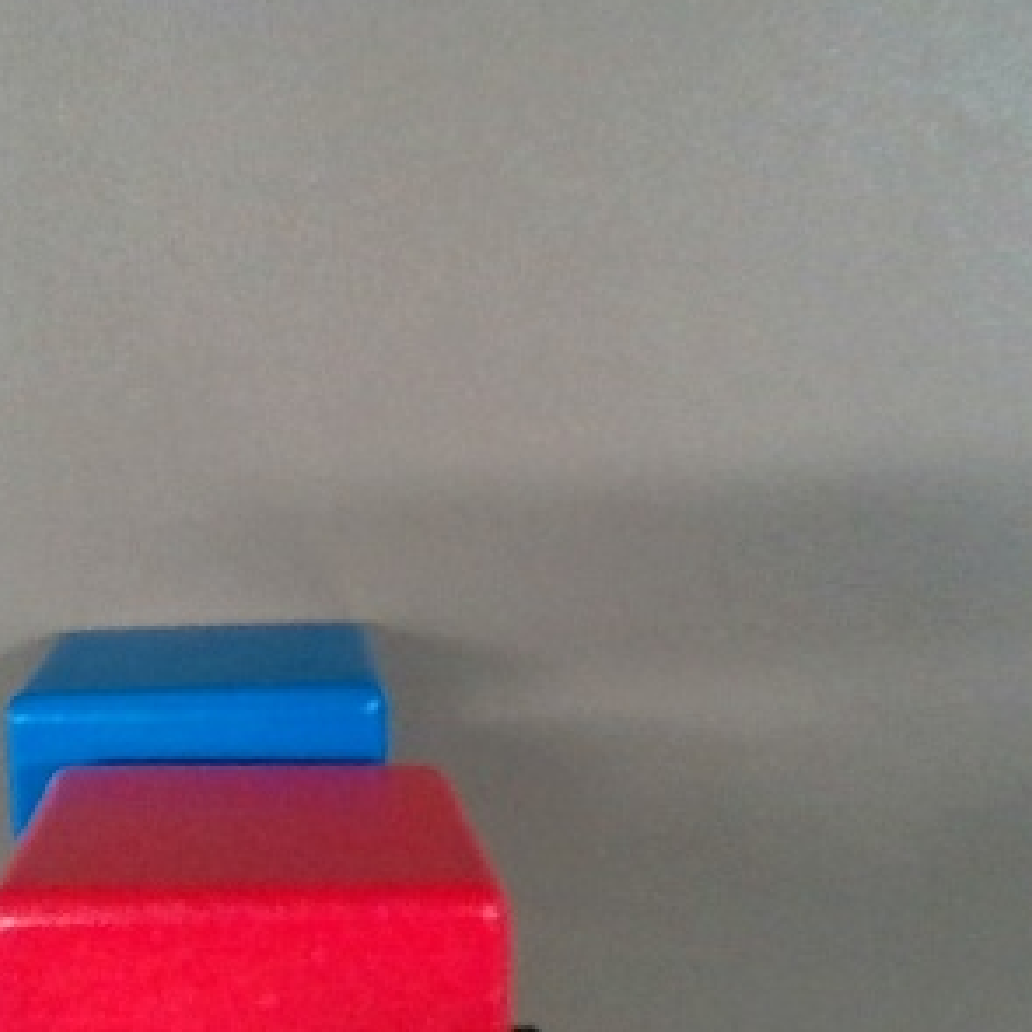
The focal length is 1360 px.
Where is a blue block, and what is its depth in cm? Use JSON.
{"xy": [285, 687], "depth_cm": 18.2}
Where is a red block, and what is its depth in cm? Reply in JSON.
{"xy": [246, 963], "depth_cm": 13.4}
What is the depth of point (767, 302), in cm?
21.6
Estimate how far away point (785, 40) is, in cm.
21.0
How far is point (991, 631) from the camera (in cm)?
22.8
